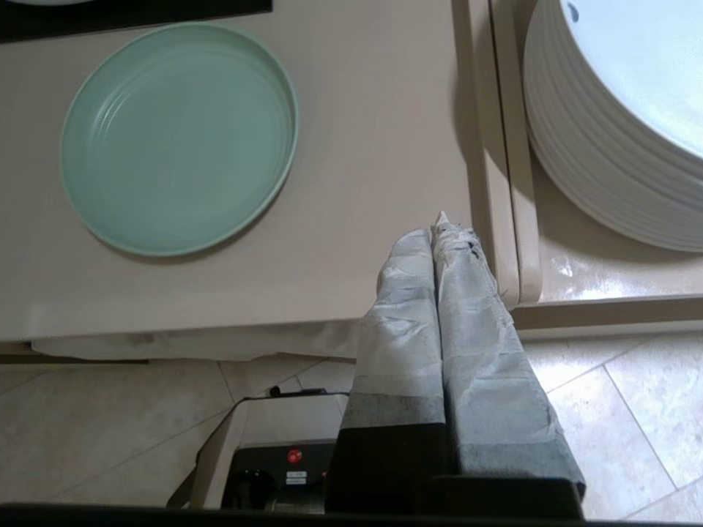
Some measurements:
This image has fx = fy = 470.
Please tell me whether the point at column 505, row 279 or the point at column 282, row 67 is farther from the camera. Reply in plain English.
The point at column 282, row 67 is further.
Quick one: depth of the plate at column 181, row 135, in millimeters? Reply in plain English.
Looks like 374 millimetres.
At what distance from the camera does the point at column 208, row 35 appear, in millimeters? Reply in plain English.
380 millimetres or so.
